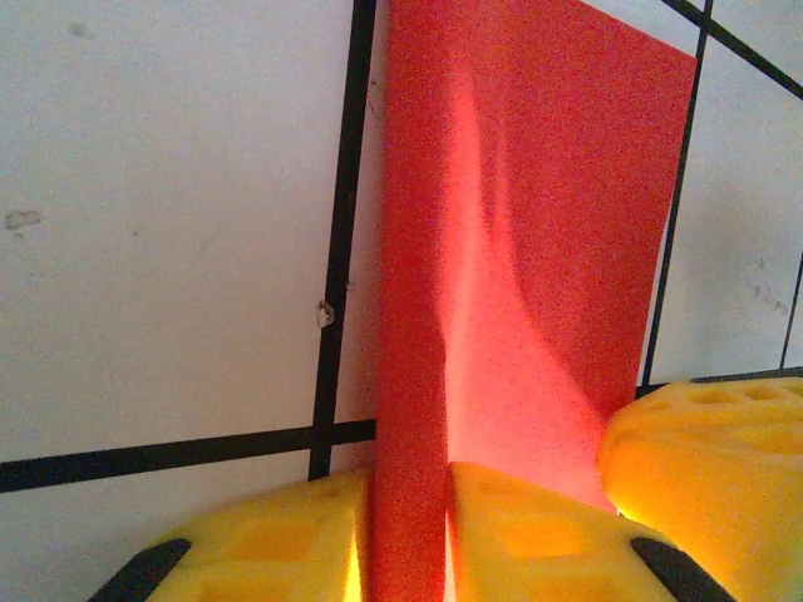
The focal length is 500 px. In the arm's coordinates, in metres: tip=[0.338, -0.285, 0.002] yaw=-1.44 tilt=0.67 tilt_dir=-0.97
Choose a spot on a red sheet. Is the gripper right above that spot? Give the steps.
Red sheet: pixel (536, 113)
Spot straight below the gripper: (406, 484)
Gap right in the image ≈ 0.031 m
Gap up in the image ≈ 0.070 m
Image right, in the arm's axes = (cos(yaw), sin(yaw)) = (cos(-1.44), sin(-1.44)) = (0.130, -0.991)
Image up, in the arm's axes = (-sin(yaw), cos(yaw)) = (0.991, 0.130)
Move = gap right · image right + gap up · image up = 0.031 · (0.130, -0.991) + 0.070 · (0.991, 0.130) = (0.073, -0.022) m
Goal = tip + move = (0.338, -0.285) + (0.073, -0.022) = (0.411, -0.307) m
Length of the move = √(0.073² + (-0.022)²) = 0.076 m
Lined up (within 0.02 m)? 0.076 ≥ 0.02, so no
